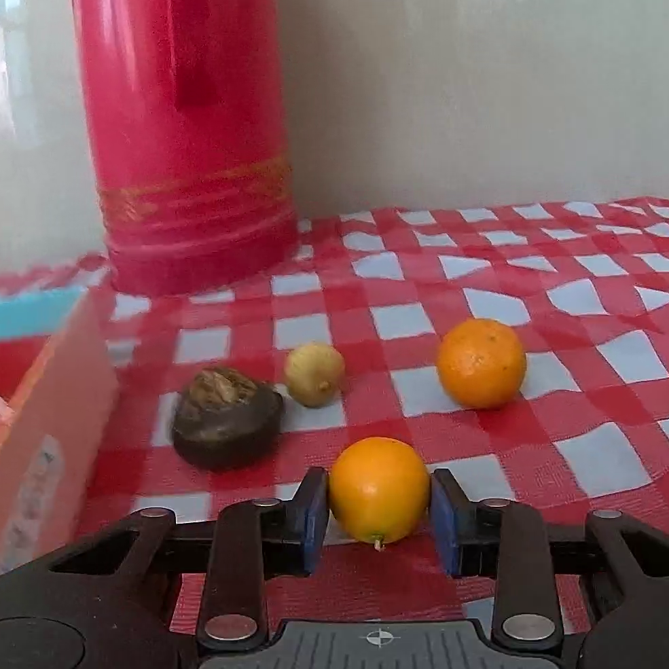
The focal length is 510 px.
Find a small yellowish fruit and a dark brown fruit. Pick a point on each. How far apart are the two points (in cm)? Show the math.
Small yellowish fruit: at (314, 373), depth ~ 21.2 cm
Dark brown fruit: at (226, 428), depth ~ 18.2 cm
Gap across the image ~ 3.5 cm
Depth gap = 21.2 - 18.2 = 3.0 cm
Distance = sqrt(gap across the image**2 + depth gap**2) = sqrt(3.5**2 + 3.0**2) = 4.6 cm
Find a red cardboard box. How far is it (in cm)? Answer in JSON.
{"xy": [7, 433], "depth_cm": 12.3}
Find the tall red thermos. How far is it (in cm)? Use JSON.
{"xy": [184, 94], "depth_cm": 24.6}
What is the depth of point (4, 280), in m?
0.371
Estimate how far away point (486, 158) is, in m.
0.457
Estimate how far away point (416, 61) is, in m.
0.399
